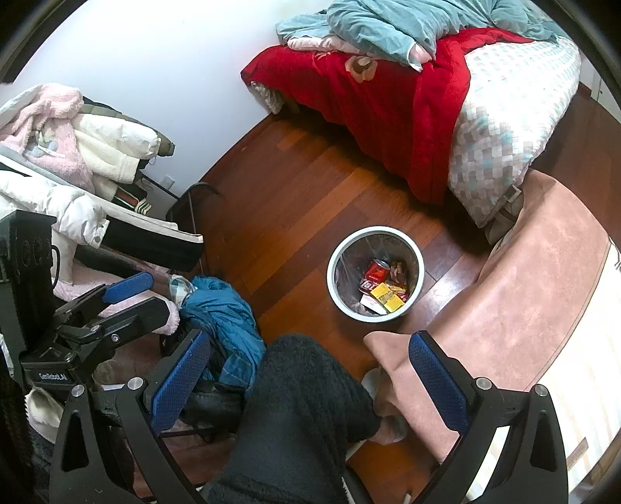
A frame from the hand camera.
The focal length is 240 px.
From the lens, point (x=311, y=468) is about 0.26 m away.
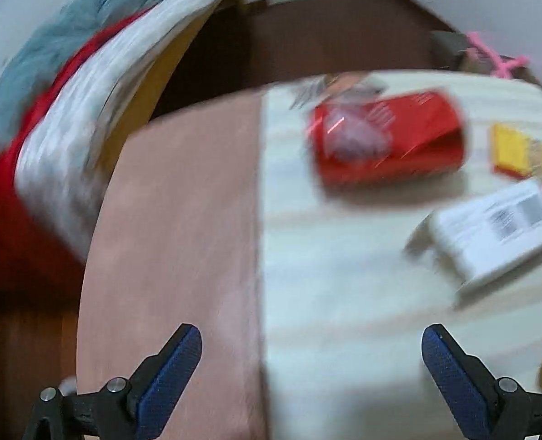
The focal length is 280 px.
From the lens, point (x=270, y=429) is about 0.13 m away.
